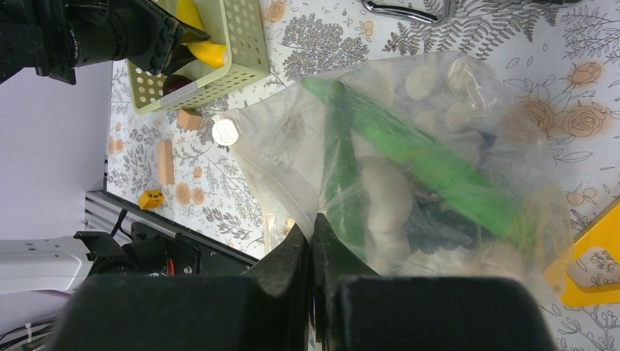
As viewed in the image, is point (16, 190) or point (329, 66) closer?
point (329, 66)

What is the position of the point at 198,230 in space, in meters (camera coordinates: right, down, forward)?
(-0.188, 0.092, 0.541)

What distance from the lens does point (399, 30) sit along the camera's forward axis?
0.349 metres

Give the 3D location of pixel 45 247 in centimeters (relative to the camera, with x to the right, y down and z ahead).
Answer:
(-34.5, 9.3, 41.7)

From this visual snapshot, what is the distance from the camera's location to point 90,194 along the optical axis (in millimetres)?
741

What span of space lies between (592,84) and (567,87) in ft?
0.053

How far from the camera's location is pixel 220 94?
47.1cm

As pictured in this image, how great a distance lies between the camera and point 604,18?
26.0cm

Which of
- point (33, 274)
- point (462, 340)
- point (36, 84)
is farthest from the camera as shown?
point (36, 84)

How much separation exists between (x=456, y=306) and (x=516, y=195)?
0.295 metres

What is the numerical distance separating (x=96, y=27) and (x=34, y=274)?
308 millimetres

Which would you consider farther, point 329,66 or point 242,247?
point 242,247

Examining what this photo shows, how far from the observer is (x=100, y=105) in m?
0.737

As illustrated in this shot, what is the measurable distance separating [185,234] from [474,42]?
50.4 cm

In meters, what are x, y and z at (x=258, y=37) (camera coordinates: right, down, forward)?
(-0.068, -0.182, 0.427)

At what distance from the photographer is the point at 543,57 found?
0.282 meters

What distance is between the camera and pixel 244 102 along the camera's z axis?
18.61 inches

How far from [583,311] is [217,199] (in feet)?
1.519

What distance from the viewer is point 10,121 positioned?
2.010 feet

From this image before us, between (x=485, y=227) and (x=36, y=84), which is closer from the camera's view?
(x=485, y=227)

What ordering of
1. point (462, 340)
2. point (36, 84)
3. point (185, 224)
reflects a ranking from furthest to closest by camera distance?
point (36, 84), point (185, 224), point (462, 340)

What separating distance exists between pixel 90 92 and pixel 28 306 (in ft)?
1.583

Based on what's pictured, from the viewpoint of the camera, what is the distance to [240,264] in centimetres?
48.9
